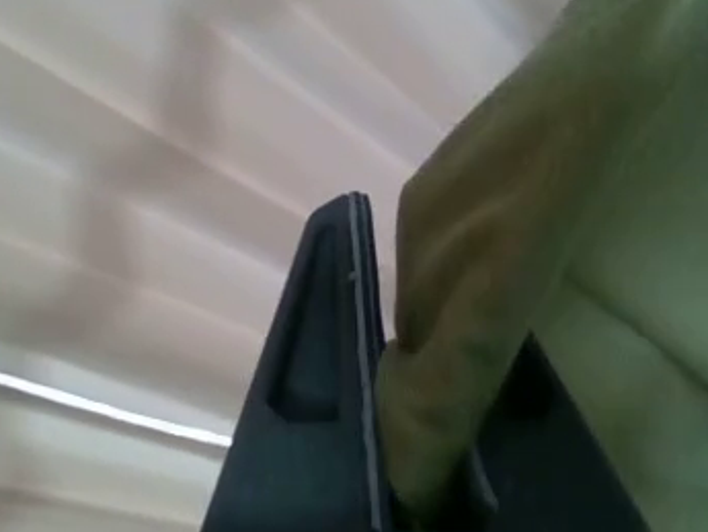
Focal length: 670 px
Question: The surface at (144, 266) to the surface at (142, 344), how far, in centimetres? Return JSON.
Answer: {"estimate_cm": 7.1}

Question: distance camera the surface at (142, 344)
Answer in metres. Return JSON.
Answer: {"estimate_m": 0.588}

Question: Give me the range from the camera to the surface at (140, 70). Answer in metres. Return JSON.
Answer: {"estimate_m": 0.537}

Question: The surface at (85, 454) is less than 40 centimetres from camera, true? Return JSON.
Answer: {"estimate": false}

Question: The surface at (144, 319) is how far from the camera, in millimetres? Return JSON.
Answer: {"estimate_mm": 583}

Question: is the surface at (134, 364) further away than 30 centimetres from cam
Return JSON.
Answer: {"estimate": true}

